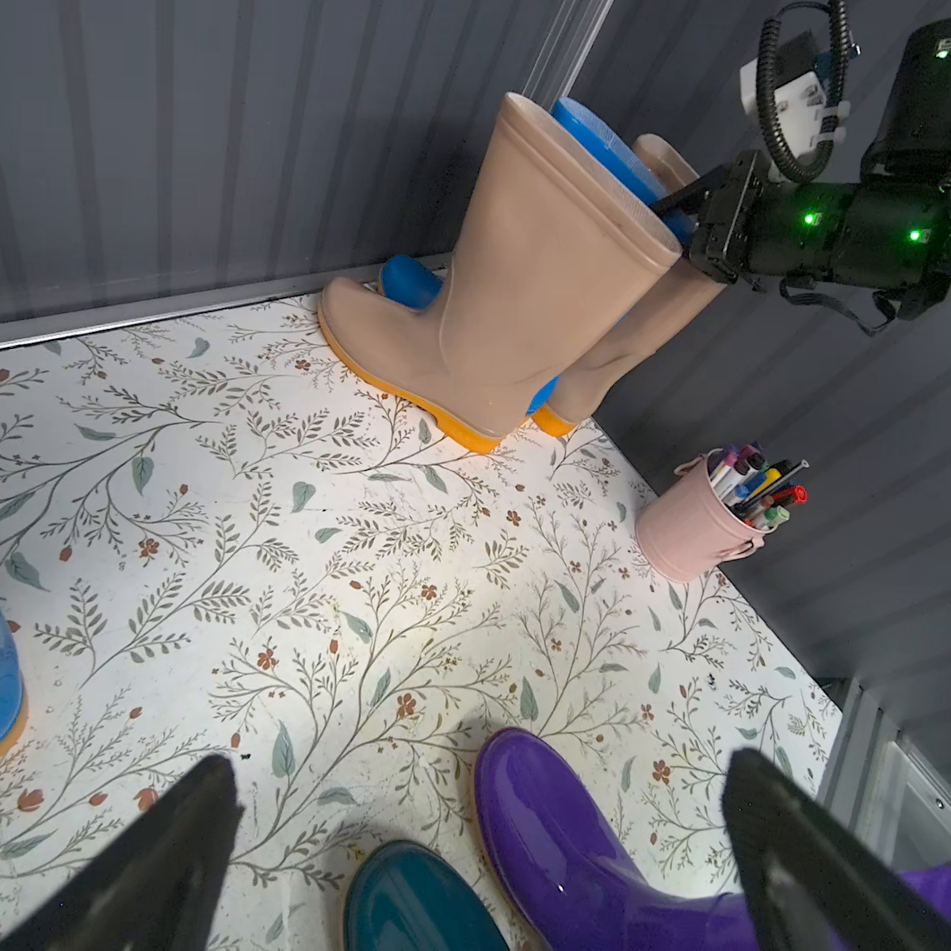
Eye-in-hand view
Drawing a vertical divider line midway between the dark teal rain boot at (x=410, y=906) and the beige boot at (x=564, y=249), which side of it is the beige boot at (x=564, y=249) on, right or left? right
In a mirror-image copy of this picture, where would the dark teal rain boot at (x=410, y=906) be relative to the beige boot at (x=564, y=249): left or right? right
